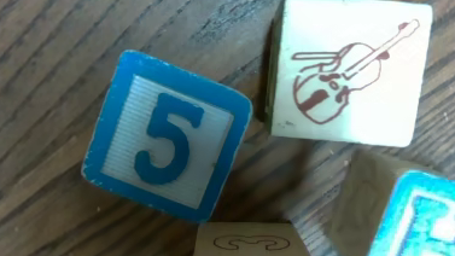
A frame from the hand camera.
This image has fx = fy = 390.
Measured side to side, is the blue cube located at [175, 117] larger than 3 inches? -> no
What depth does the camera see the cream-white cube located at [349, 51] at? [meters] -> 0.081
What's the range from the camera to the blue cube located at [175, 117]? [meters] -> 0.083
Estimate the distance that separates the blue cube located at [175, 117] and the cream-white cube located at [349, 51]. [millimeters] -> 39
